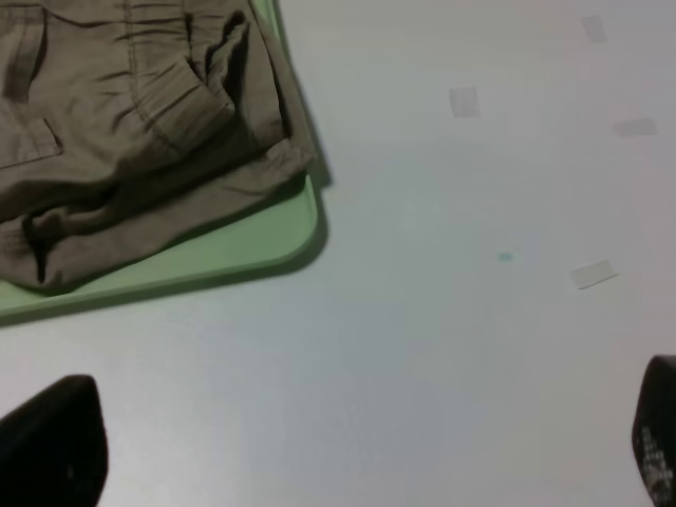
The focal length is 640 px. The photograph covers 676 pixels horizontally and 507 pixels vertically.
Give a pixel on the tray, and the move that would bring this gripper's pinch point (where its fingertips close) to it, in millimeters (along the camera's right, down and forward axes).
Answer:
[254,248], offset (-61, -36, 286)

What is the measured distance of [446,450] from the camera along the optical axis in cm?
34.7

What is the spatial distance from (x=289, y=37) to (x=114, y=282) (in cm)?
24.8

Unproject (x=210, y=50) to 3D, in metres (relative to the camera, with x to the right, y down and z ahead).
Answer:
(-0.096, -0.150, 0.467)

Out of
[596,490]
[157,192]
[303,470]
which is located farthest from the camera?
[157,192]

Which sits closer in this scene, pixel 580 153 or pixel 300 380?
pixel 300 380

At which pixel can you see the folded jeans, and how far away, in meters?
(127, 127), 0.402 meters

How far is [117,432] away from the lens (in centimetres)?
9.8

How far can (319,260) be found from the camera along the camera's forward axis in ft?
1.344

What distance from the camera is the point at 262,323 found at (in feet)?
1.271

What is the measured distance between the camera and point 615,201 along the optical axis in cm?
43.3

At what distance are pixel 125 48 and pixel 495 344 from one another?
33.4cm

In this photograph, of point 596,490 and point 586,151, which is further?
point 586,151

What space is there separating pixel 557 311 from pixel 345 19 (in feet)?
0.972

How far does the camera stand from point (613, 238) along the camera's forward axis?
41.7cm

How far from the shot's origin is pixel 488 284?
39.9 centimetres

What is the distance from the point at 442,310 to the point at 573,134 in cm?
17.5

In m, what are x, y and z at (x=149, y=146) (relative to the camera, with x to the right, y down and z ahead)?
(-0.120, -0.069, 0.398)

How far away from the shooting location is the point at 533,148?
45.7cm
